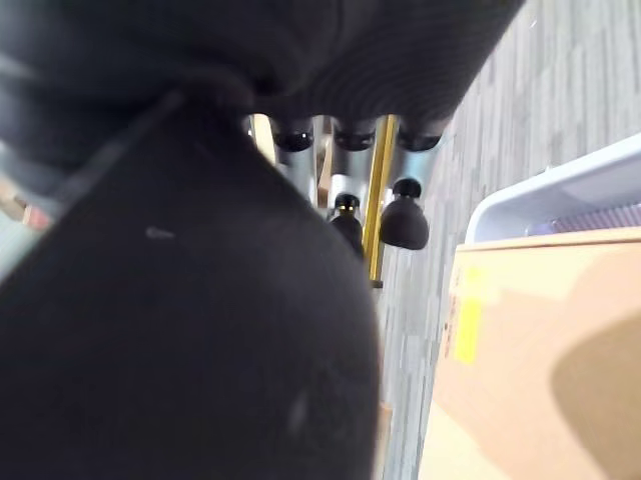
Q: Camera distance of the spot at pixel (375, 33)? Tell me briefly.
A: The z-distance from the camera to the spot at pixel (375, 33) is 2.4 in.
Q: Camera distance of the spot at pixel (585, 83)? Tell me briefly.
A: The z-distance from the camera to the spot at pixel (585, 83) is 33.1 in.
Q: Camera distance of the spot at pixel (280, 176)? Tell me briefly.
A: The z-distance from the camera to the spot at pixel (280, 176) is 2.9 in.
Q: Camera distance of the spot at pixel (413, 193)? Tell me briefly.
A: The z-distance from the camera to the spot at pixel (413, 193) is 4.9 in.
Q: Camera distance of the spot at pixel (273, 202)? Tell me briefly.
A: The z-distance from the camera to the spot at pixel (273, 202) is 2.5 in.
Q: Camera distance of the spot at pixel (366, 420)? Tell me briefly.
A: The z-distance from the camera to the spot at pixel (366, 420) is 2.4 in.
